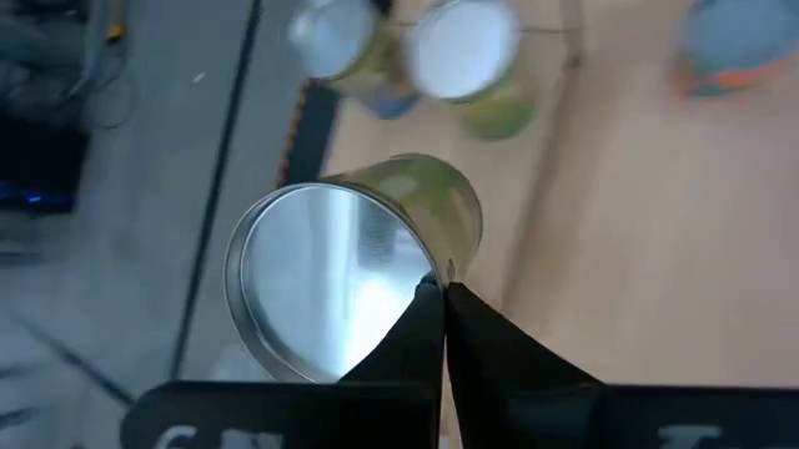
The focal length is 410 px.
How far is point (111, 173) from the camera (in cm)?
204.8
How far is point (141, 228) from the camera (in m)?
1.903
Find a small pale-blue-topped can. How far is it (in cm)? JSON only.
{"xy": [345, 43], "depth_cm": 27.4}
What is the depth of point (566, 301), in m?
0.334
